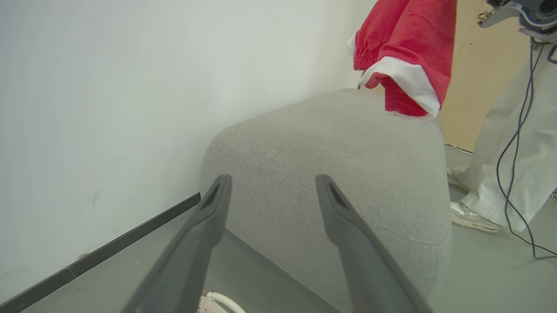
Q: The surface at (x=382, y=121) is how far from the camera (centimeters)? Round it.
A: about 63cm
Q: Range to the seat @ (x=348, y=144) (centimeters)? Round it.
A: about 47cm
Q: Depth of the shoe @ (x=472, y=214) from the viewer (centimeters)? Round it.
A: about 81cm
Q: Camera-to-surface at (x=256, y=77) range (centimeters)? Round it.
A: about 69cm
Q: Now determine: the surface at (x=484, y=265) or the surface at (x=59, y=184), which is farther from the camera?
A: the surface at (x=484, y=265)
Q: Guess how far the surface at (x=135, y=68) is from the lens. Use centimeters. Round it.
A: about 40cm
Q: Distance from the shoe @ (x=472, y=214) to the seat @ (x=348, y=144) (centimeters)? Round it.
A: about 75cm
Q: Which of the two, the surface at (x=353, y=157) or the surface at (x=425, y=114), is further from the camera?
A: the surface at (x=353, y=157)
